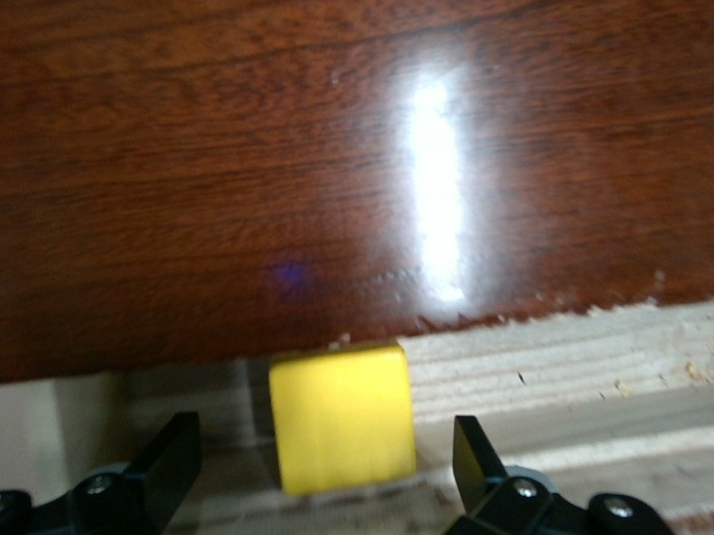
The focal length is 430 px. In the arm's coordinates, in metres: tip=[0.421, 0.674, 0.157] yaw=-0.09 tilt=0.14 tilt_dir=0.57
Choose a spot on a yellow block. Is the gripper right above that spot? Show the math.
Yellow block: pixel (343, 401)
Spot straight below the gripper: (331, 426)
Gap right in the image ≈ 0.004 m
Gap up in the image ≈ 0.013 m
Image right, in the arm's axes = (cos(yaw), sin(yaw)) = (cos(-0.09), sin(-0.09)) = (0.996, -0.090)
Image up, in the arm's axes = (-sin(yaw), cos(yaw)) = (0.090, 0.996)
Move = gap right * image right + gap up * image up = 0.004 * (0.996, -0.090) + 0.013 * (0.090, 0.996) = (0.005, 0.013) m
Target = tip + move = (0.421, 0.674) + (0.005, 0.013) = (0.426, 0.687) m
Distance to move = sqrt(0.005^2 + 0.013^2) = 0.014 m
Lined up (within 0.02 m)? 0.014 < 0.02, so yes
